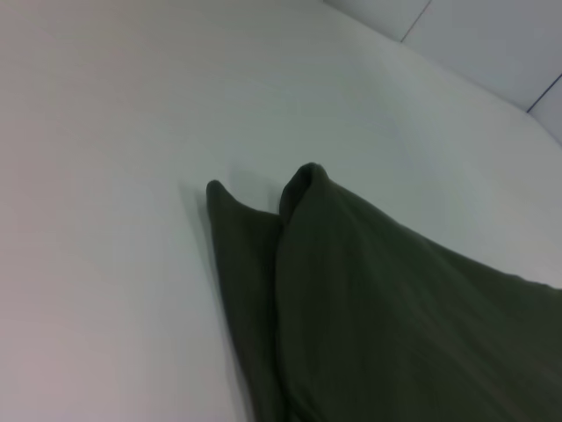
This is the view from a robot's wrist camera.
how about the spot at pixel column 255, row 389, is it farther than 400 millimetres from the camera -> No.
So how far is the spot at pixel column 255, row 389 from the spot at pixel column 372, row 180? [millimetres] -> It's about 290 millimetres.
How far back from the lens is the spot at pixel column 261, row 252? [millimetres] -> That's 304 millimetres.
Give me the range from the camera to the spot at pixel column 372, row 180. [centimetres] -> Roughly 48.8 centimetres from the viewpoint.
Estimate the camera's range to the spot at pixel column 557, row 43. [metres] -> Estimated at 1.079 metres.
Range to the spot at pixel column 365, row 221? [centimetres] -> Somewhere near 34.1 centimetres.
